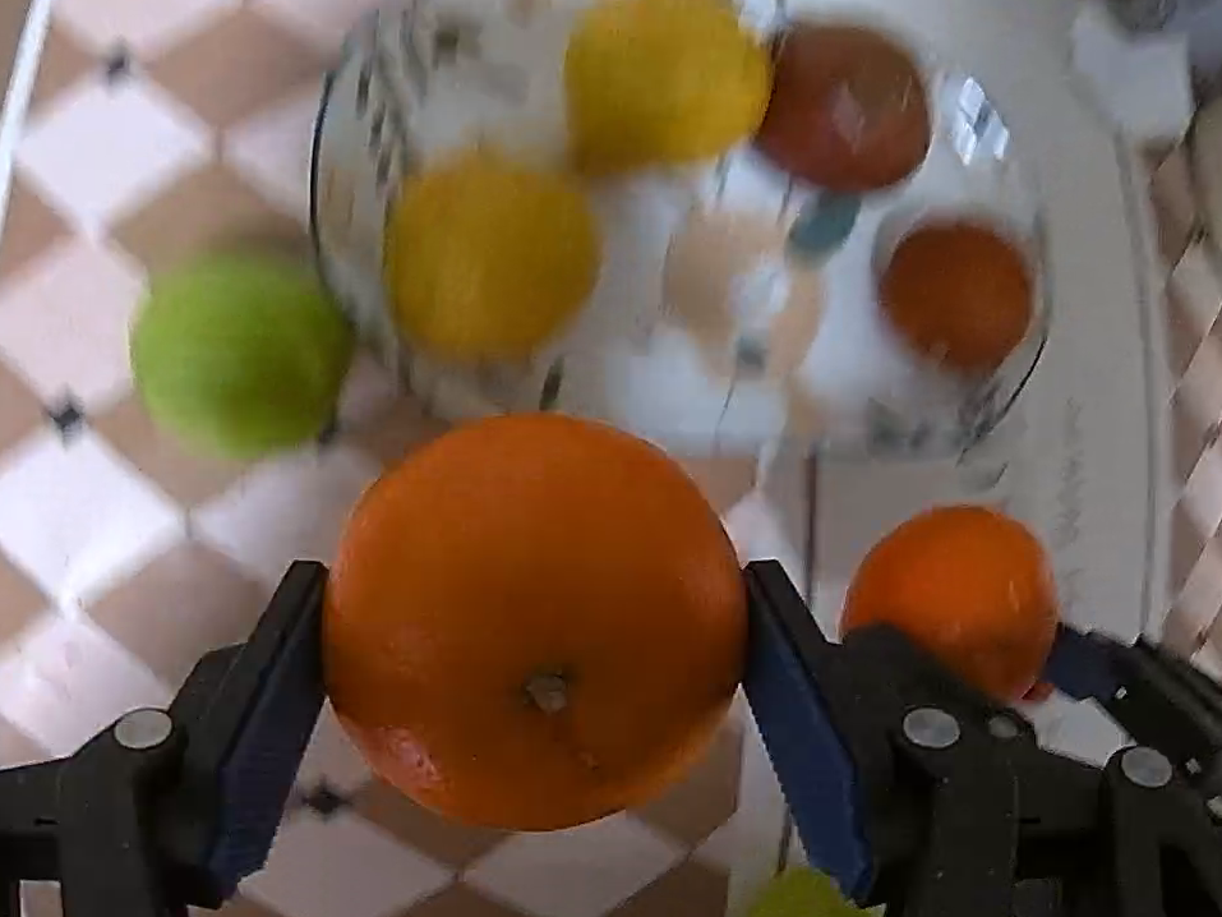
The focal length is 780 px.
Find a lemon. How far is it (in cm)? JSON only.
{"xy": [492, 250], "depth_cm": 18.9}
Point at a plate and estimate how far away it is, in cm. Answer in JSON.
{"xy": [732, 325], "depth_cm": 25.5}
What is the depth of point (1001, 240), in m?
0.227
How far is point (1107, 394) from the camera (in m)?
0.305
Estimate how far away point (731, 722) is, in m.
0.248
